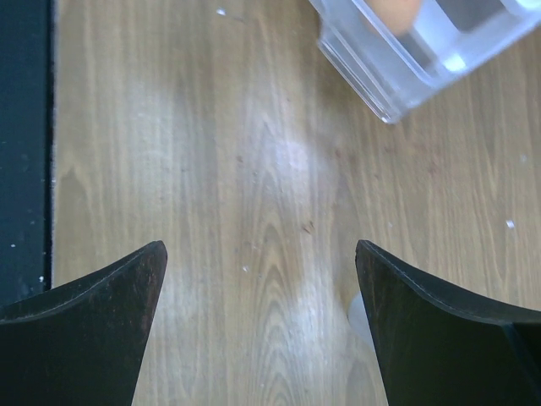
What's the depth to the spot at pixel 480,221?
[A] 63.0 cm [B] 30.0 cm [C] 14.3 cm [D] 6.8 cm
[B]
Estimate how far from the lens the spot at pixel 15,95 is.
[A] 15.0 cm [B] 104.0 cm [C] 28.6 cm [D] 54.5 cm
[C]
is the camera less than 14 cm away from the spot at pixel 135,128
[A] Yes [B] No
[B]
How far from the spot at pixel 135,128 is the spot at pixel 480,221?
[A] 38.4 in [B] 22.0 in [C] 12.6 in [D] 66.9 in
[C]
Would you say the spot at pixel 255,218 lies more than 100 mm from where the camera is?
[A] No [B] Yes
[B]
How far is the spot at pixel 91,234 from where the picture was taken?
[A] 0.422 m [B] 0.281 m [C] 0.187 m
[B]
